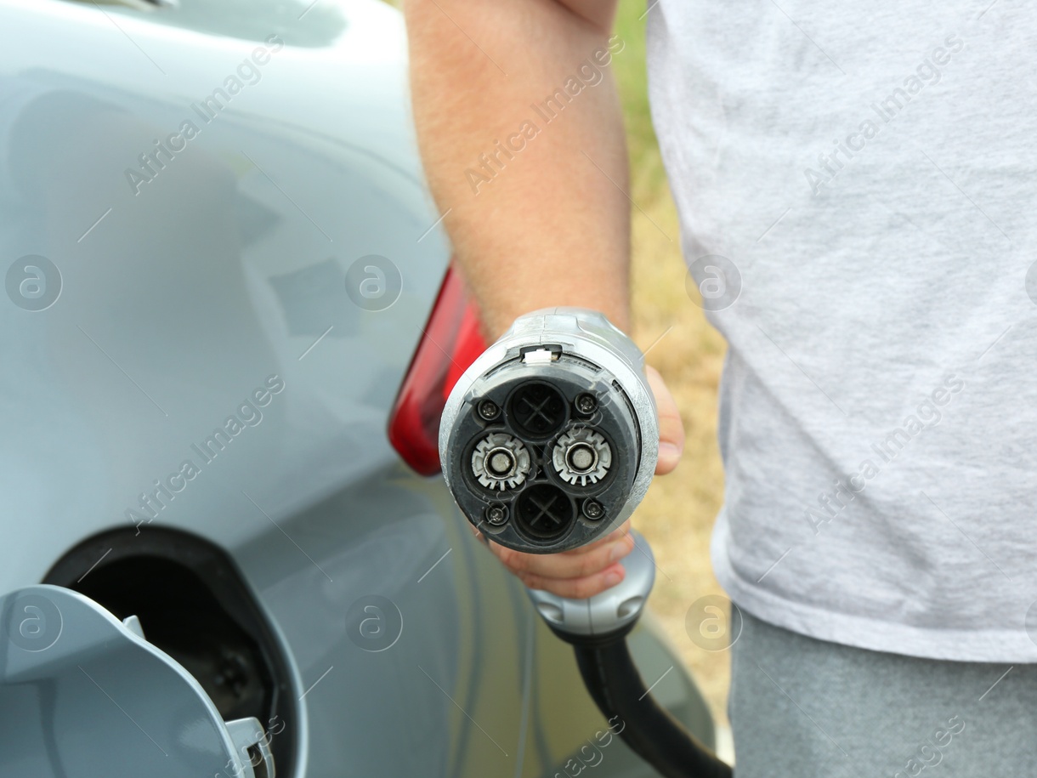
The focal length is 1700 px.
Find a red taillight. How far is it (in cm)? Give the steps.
Pixel: (434, 374)
Edge pixels: (407, 464), (461, 276)
Span in the image = √((461 - 407)² + (464 - 276)²) = 196 px
Physical span ≈ 13.0 cm
Depth = focal length · physical span / span in the image = 1700 · 13.0 / 196 = 112.8 cm
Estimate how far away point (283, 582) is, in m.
1.009
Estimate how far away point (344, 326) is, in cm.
108.2
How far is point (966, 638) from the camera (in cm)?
100.3
